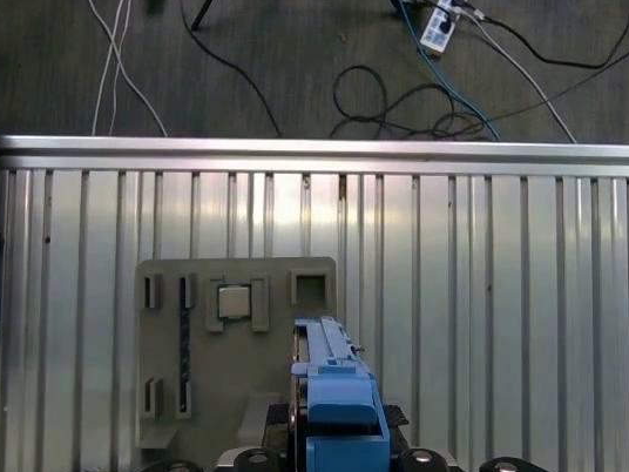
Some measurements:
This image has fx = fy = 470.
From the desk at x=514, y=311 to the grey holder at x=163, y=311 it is 0.38 metres.
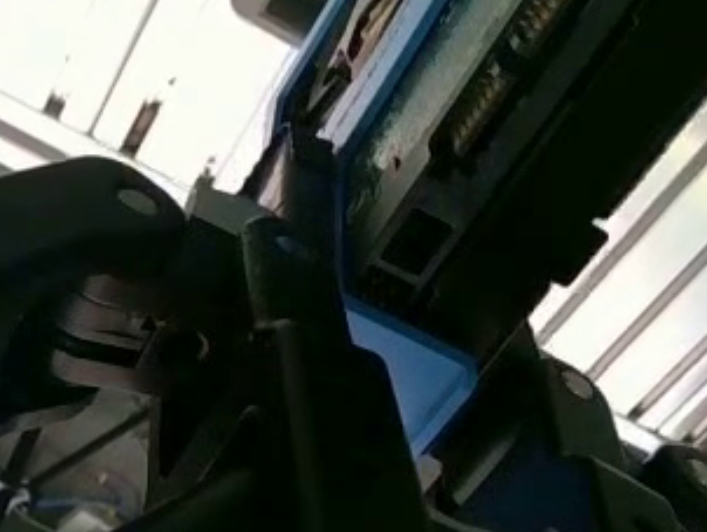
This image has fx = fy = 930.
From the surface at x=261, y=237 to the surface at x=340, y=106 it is 0.06 metres.
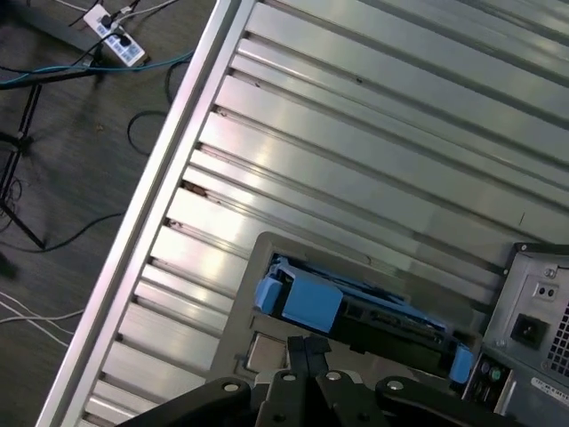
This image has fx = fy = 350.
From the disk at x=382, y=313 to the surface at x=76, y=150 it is 1.27 metres.
